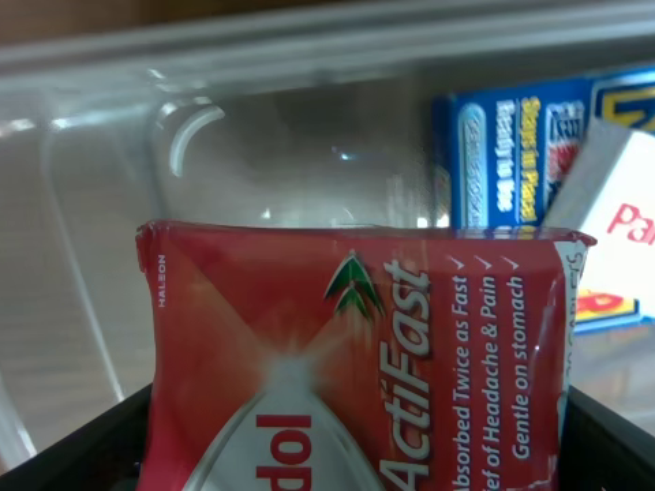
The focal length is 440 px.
1. Which lies at the greater depth: point (52, 251) or point (562, 415)?
point (52, 251)
2. Is point (160, 92) farther from the camera than point (78, 370), or is it the other way around?
point (78, 370)
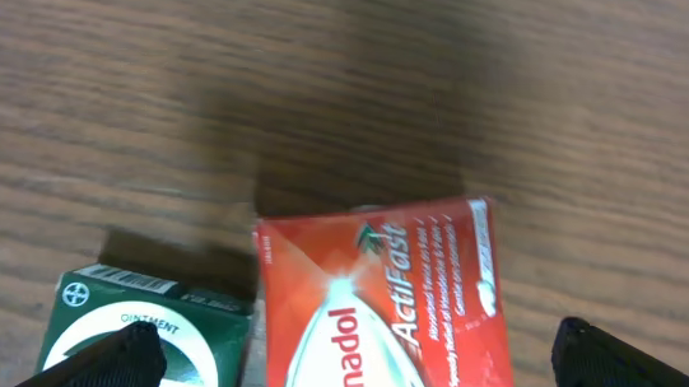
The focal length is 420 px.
3. Which lies at the greater depth: point (219, 73) or point (215, 349)?
point (219, 73)
4. Is point (64, 102) farther from the camera than point (460, 353), or is it the other way around?
point (64, 102)
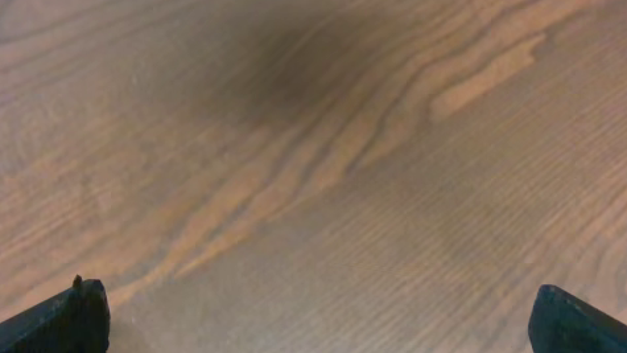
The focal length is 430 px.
5. Which lies at the greater depth: point (225, 5) or point (622, 302)?
point (225, 5)
